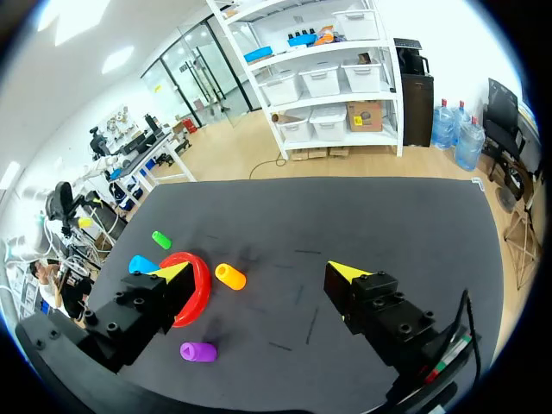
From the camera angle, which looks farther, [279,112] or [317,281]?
[279,112]

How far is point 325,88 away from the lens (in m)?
1.09

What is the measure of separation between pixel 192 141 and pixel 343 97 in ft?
11.01

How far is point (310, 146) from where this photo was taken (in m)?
1.52

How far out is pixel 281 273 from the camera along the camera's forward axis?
0.29 meters

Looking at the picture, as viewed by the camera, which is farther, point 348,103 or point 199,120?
point 199,120

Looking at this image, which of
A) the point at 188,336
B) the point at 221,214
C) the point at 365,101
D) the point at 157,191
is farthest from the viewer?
the point at 365,101

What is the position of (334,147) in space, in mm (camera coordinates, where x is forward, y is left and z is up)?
(1531, -624, 498)

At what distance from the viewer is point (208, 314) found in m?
0.28

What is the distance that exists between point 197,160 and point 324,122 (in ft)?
6.75

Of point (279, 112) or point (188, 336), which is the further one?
point (279, 112)

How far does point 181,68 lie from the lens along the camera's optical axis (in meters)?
2.83

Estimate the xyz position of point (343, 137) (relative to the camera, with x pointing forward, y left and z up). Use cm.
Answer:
(135.2, -64.7, 53.2)

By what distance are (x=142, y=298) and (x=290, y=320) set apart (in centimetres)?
23.4

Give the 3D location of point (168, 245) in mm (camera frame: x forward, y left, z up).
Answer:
(429, 259, -117)

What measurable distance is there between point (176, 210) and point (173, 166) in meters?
2.85

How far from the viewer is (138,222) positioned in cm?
62.2

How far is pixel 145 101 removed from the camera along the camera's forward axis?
131.40 inches

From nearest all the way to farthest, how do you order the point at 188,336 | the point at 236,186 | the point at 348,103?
the point at 188,336 < the point at 236,186 < the point at 348,103

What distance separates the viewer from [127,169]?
1252 millimetres

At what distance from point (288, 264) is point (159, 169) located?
378.0cm

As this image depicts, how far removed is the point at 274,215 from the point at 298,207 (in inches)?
2.07

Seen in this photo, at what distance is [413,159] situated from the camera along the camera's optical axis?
1163 mm
